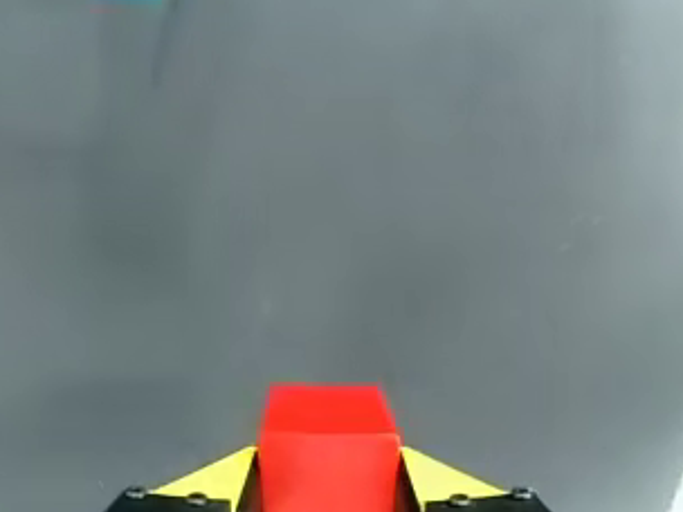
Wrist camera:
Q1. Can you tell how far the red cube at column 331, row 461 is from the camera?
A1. 9.3 cm

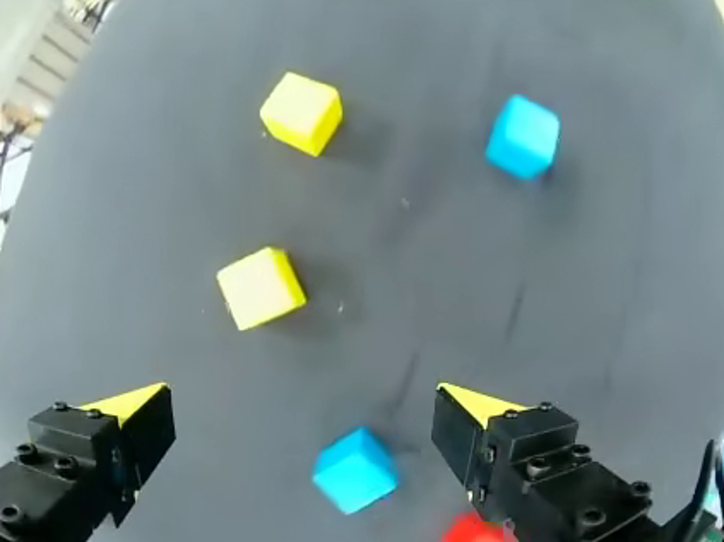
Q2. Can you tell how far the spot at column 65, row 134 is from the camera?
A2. 20.2 cm

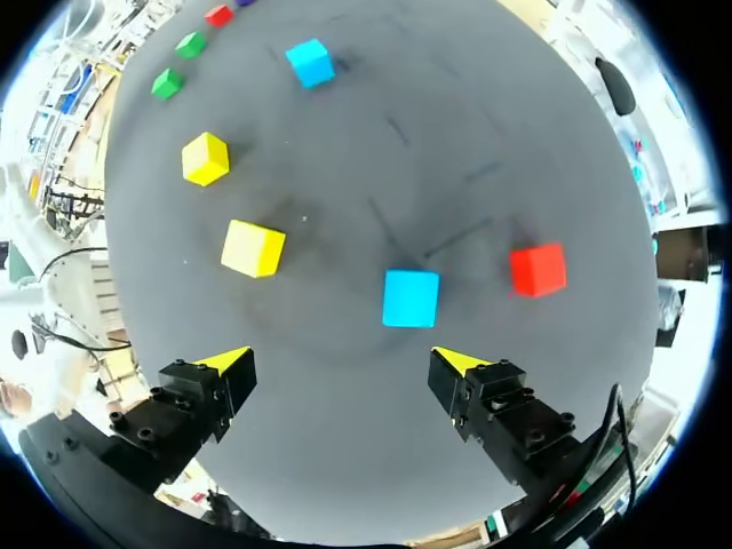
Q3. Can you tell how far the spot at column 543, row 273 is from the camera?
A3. 11.7 cm

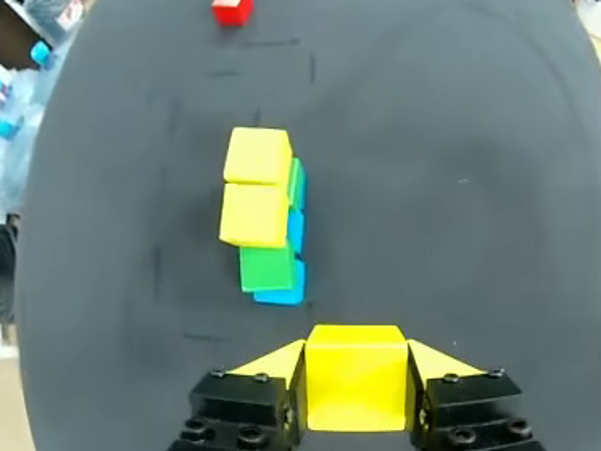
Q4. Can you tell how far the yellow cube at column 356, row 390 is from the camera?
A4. 9.1 cm

